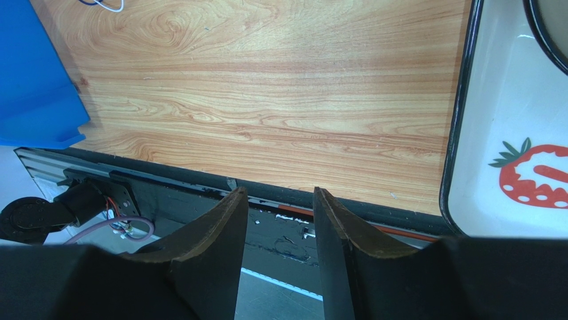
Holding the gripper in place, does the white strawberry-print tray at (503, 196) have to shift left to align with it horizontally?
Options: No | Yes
Yes
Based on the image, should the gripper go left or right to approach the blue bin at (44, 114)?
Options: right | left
left
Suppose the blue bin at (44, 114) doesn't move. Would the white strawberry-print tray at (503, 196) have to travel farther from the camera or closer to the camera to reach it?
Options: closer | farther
farther
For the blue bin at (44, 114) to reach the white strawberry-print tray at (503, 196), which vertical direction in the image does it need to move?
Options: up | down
down
